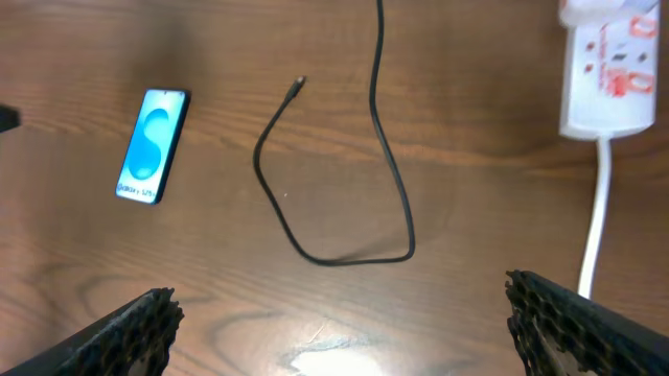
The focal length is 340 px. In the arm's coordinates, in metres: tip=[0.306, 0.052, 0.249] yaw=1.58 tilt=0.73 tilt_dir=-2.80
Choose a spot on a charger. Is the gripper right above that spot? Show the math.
Charger: pixel (609, 92)
Where the gripper would land: (405, 284)
Offset right in the picture ≈ 0.187 m
Offset up in the picture ≈ 0.165 m
Picture right, in the arm's axes = (cos(yaw), sin(yaw)) = (cos(1.58), sin(1.58)) = (-0.009, 1.000)
Picture up, in the arm's axes = (-sin(yaw), cos(yaw)) = (-1.000, -0.009)
Move = offset right × picture right + offset up × picture up = 0.187 × (-0.009, 1.000) + 0.165 × (-1.000, -0.009) = (-0.167, 0.186) m
New position = tip + move = (0.306, 0.052) + (-0.167, 0.186) = (0.139, 0.238) m
Distance to move = √((-0.167)² + 0.186²) = 0.250 m
Lined up (within 0.02 m)? 0.250 ≥ 0.02, so no
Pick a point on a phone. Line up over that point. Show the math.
Phone: pixel (150, 156)
Where the gripper would land: (405, 284)
Offset right in the picture ≈ -0.323 m
Offset up in the picture ≈ 0.158 m
Picture right, in the arm's axes = (cos(yaw), sin(yaw)) = (cos(1.58), sin(1.58)) = (-0.009, 1.000)
Picture up, in the arm's axes = (-sin(yaw), cos(yaw)) = (-1.000, -0.009)
Move = offset right × picture right + offset up × picture up = -0.323 × (-0.009, 1.000) + 0.158 × (-1.000, -0.009) = (-0.155, -0.324) m
New position = tip + move = (0.306, 0.052) + (-0.155, -0.324) = (0.151, -0.272) m
Distance to move = √((-0.155)² + (-0.324)²) = 0.359 m
Lined up before the move (within 0.02 m)? 0.359 ≥ 0.02, so no
